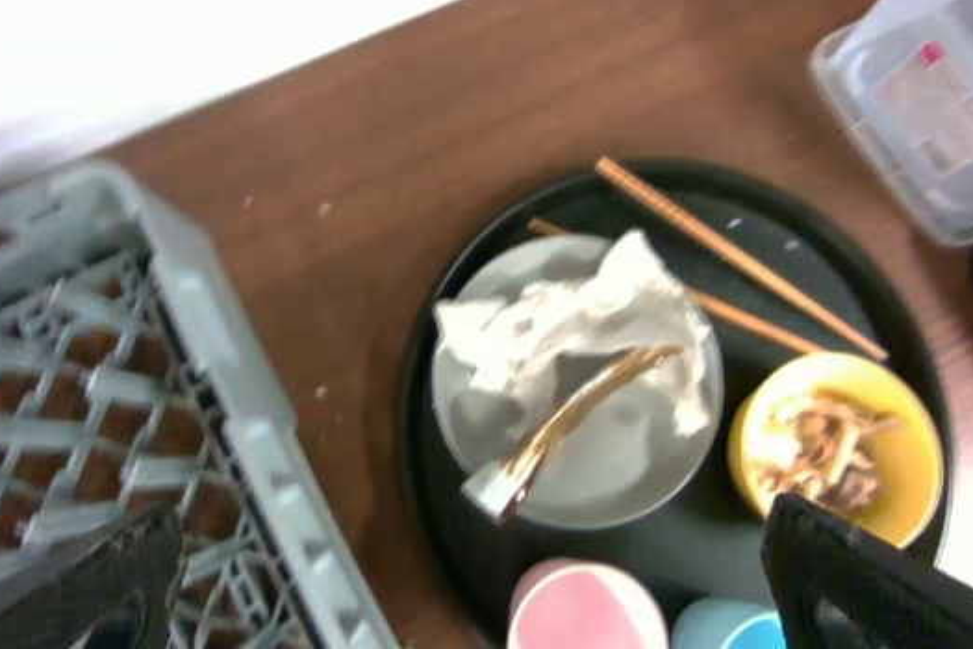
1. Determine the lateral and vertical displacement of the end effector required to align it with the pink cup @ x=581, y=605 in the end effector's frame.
0.053 m right, 0.194 m down
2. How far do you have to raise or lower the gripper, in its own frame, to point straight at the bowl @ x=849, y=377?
0.130 m down
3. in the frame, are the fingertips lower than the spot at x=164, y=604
no
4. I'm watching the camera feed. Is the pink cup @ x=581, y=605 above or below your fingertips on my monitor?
below
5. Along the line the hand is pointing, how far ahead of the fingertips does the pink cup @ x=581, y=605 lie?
0.138 m
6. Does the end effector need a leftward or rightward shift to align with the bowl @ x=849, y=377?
right
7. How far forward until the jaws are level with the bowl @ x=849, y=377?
0.254 m
